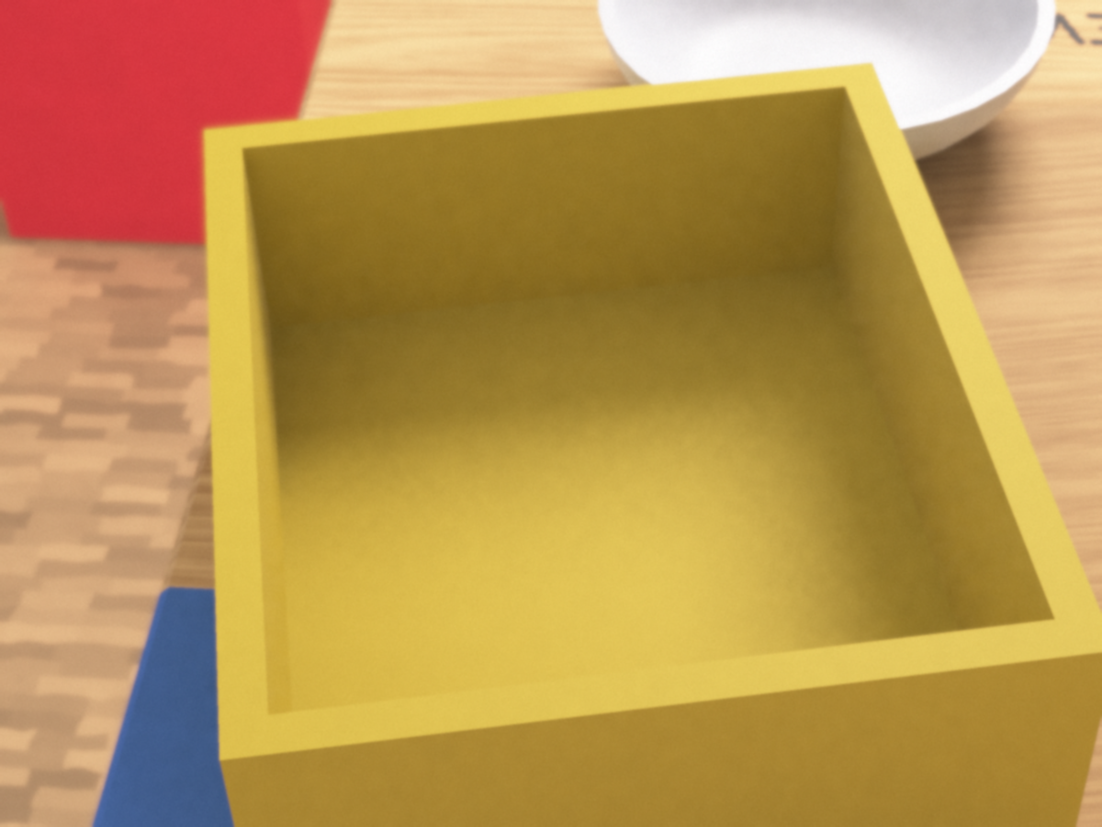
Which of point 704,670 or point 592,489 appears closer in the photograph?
point 704,670

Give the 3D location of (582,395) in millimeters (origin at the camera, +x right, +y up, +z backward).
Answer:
(6, 3, -407)

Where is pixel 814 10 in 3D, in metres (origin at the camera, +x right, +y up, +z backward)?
(0.060, 0.091, -0.494)

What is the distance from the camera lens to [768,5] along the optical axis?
49.4 cm

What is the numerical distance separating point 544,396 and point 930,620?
8.6cm

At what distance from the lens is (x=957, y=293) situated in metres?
0.359

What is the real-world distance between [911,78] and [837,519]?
134mm

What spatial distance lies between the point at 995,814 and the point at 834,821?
2.5 cm

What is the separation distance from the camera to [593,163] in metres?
0.406

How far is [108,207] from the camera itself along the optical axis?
1.745 m

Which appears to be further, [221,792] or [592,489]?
[592,489]

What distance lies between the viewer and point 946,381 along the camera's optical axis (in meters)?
0.353

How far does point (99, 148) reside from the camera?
170.5 centimetres

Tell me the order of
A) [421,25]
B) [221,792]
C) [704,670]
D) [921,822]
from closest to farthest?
[704,670], [921,822], [221,792], [421,25]

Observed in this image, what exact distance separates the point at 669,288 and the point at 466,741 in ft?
0.498

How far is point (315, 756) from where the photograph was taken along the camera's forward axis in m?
0.296

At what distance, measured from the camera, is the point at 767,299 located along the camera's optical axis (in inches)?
16.74

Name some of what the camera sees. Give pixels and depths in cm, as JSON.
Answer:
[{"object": "tray", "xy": [625, 476], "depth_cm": 39.1}]
